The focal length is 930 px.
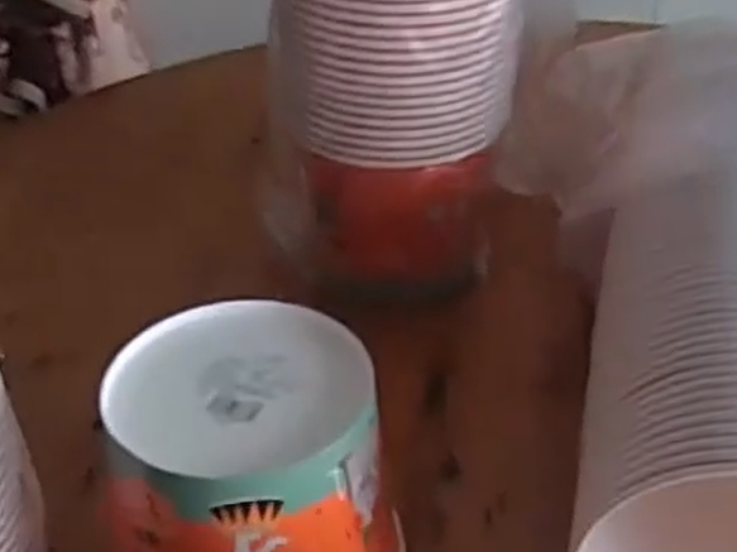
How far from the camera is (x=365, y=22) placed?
1.906 ft

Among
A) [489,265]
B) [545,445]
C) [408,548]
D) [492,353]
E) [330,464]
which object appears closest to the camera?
[330,464]

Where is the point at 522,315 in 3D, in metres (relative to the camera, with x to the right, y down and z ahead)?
(0.120, 0.031, 0.714)

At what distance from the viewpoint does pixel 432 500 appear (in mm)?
560

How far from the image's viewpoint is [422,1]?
0.58 m

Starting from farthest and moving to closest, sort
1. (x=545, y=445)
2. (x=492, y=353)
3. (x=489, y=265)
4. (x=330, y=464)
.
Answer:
(x=489, y=265) > (x=492, y=353) > (x=545, y=445) > (x=330, y=464)

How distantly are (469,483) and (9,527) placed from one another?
0.866 ft

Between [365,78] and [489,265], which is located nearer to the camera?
[365,78]

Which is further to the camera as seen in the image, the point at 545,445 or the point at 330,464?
the point at 545,445

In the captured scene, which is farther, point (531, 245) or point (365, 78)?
point (531, 245)

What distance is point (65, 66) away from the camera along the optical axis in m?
1.36

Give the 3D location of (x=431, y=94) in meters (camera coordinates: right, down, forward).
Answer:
(0.042, -0.119, 0.615)

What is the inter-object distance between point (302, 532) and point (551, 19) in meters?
0.57

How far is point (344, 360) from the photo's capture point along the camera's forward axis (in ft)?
1.55

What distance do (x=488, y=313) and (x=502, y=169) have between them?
0.666 feet

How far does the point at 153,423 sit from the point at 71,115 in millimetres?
907

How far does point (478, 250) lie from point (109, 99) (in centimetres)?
69.8

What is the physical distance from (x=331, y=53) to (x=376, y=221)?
14.0 centimetres

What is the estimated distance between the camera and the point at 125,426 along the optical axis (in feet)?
1.42

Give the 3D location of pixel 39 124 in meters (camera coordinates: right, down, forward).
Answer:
(-0.429, -0.197, 1.258)

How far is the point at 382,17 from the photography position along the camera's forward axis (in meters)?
0.58

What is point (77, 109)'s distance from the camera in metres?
1.26

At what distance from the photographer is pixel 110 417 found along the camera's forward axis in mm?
437
